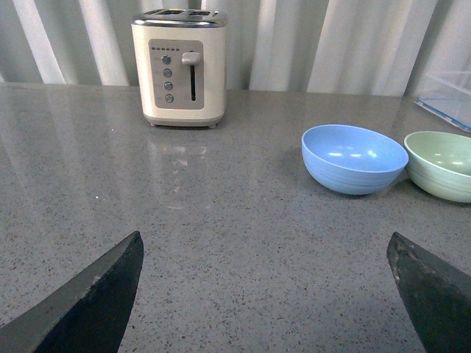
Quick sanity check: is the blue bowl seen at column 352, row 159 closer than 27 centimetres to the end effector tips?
no
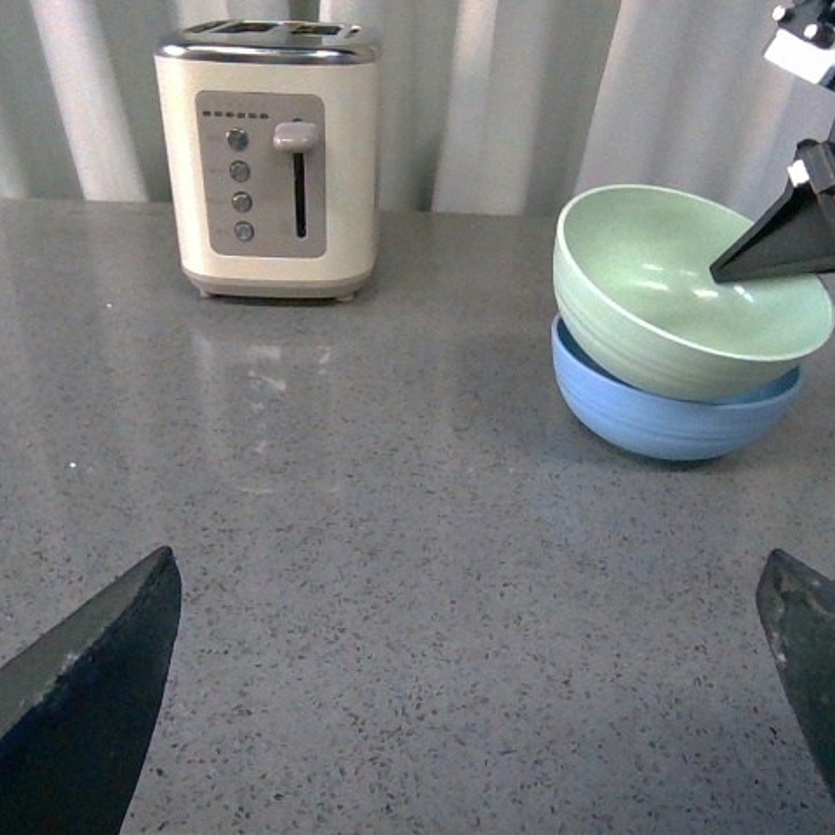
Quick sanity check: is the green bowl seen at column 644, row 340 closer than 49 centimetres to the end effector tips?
yes
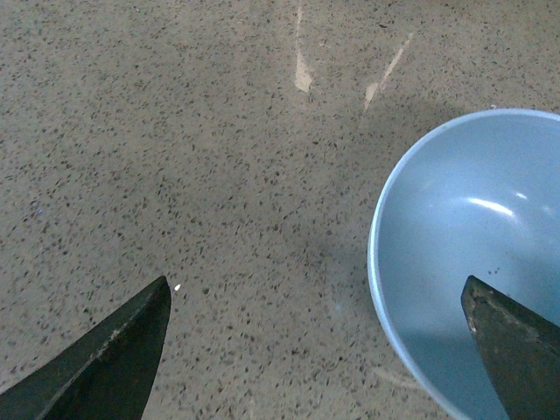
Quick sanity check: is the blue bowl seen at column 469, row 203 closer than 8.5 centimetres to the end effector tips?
no
